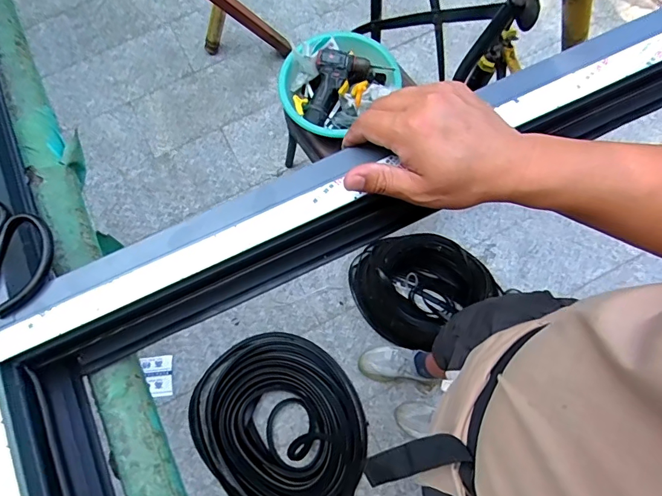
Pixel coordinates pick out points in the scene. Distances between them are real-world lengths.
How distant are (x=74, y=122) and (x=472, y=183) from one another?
77.62 inches

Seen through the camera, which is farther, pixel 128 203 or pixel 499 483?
pixel 128 203

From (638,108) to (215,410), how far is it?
4.499 ft

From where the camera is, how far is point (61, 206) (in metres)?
0.50

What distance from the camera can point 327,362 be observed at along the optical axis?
1.47 m

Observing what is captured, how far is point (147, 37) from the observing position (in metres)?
1.98

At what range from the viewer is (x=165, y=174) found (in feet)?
5.71

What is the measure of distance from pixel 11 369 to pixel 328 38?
3.551ft

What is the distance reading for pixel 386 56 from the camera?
1.19 meters

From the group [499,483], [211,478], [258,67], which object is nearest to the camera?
[499,483]

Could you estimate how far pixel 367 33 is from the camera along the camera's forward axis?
4.154 feet

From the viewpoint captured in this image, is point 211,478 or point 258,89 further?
point 258,89

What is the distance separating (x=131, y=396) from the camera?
43.8cm

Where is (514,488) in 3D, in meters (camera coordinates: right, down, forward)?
(0.133, 0.174, 0.315)

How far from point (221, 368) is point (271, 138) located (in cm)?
91.3

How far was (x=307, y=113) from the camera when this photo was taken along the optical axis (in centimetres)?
115.9

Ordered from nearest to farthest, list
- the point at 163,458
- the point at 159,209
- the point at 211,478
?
the point at 163,458 → the point at 211,478 → the point at 159,209

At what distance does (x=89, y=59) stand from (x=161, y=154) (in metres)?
0.64

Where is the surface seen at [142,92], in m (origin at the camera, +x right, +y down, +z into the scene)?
(-0.814, -0.673, 1.885)

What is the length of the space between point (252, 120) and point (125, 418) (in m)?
1.55

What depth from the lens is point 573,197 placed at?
357 millimetres

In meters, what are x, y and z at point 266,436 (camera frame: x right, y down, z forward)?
(-0.209, 0.615, 1.419)

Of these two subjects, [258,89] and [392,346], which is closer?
[392,346]
